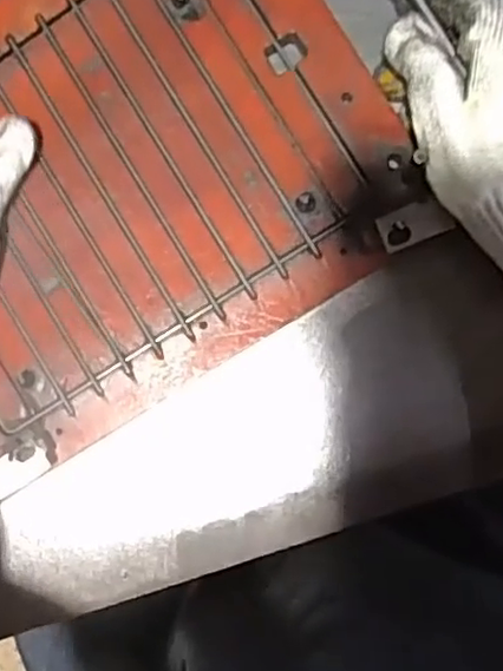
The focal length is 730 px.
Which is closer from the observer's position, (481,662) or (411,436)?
(481,662)

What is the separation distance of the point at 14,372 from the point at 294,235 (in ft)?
0.57

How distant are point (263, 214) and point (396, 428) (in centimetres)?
13.8

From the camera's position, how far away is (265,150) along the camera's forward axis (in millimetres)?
407

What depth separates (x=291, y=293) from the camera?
0.40 metres

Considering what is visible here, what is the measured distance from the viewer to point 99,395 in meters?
0.41

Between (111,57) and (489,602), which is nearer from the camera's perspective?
(489,602)

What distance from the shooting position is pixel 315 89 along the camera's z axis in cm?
40.8

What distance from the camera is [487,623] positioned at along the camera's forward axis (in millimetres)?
294

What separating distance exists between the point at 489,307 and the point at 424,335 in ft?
0.12

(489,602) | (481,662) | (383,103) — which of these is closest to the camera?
(481,662)

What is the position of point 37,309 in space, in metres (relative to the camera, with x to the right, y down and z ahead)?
(-0.122, -0.015, 0.409)

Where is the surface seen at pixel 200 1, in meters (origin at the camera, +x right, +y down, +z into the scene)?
(-0.029, -0.178, 0.412)

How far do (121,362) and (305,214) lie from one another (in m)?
0.13

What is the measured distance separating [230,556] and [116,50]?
0.29 m

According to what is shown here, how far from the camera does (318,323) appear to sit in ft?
1.37

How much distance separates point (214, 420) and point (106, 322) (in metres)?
0.08

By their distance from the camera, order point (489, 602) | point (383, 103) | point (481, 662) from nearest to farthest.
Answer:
point (481, 662), point (489, 602), point (383, 103)

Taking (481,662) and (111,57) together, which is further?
(111,57)

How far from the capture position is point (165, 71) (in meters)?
0.41

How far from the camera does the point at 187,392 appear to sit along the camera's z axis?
42.2cm

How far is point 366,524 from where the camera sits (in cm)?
41.7

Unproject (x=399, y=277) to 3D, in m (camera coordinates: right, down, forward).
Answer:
(0.079, -0.030, 0.413)
